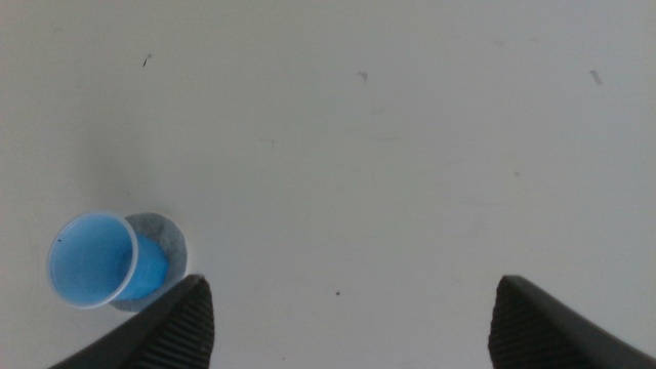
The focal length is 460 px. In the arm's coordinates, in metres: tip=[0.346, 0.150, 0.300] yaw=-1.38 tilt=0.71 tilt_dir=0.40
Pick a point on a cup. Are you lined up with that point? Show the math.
Cup: pixel (97, 259)
Going straight down, the gripper lands at: (396, 335)
Error right in the picture ≈ -0.240 m
Error up in the picture ≈ 0.058 m
Picture right, in the arm's axes = (cos(yaw), sin(yaw)) = (cos(-1.38), sin(-1.38)) = (0.190, -0.982)
Picture up, in the arm's axes = (-sin(yaw), cos(yaw)) = (0.982, 0.190)
Move = error right · picture right + error up · picture up = -0.240 · (0.190, -0.982) + 0.058 · (0.982, 0.190) = (0.011, 0.247) m
New position = tip + move = (0.346, 0.150) + (0.011, 0.247) = (0.357, 0.397) m
Length of the move = √(0.011² + 0.247²) = 0.247 m
Lined up (within 0.02 m)? 0.247 ≥ 0.02, so no
